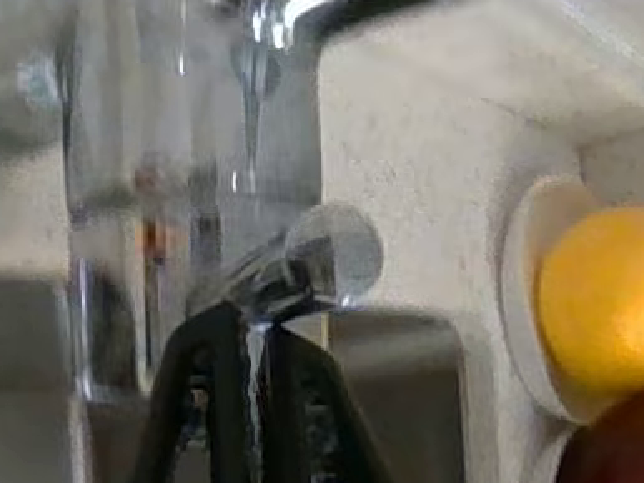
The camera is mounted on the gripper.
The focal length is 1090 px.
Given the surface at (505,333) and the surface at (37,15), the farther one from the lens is the surface at (505,333).
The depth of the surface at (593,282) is 46.6 cm.
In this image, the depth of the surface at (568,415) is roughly 45.9 cm.
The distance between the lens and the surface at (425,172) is 42.7 cm.
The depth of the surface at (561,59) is 43.2 cm.
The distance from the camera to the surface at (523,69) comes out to 43.1 cm.
